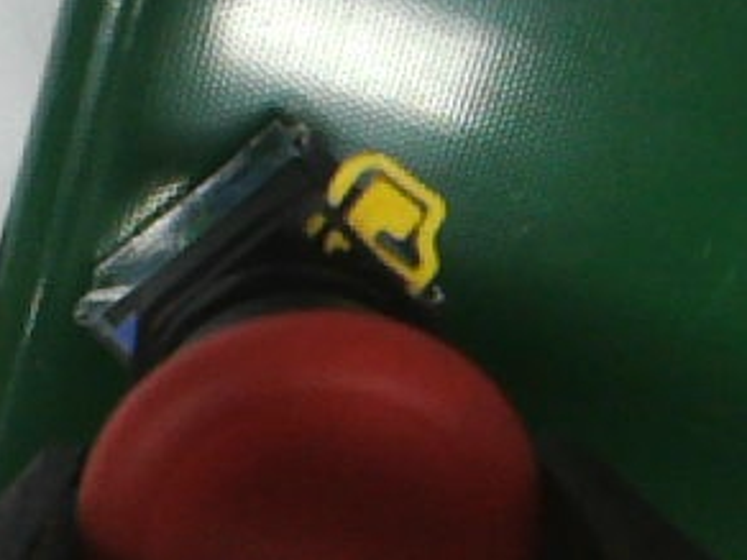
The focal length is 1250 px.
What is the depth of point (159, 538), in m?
0.103
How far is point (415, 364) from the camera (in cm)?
10.7
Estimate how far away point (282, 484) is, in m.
0.103
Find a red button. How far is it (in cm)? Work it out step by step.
Location: (310, 497)
Edge pixels: (83, 528), (535, 528)
Apparent size = 535 - 83 = 452 px
Physical size ≈ 3.9 cm
Distance = focal length × physical size / apparent size = 1250 × 3.9 / 452 = 10.8 cm
